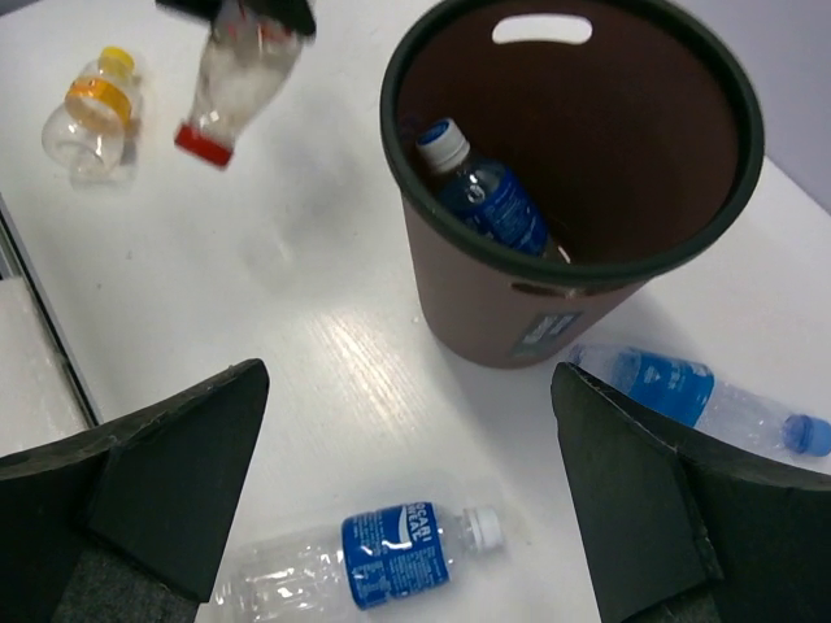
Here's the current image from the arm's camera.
Since the Pocari Sweat bottle at (679, 388) won't move, the blue-capped bottle at (481, 191) must go to the right in the image to meet it.
The way the Pocari Sweat bottle at (679, 388) must go, vertically in the frame, to land at the blue-capped bottle at (481, 191) is up.
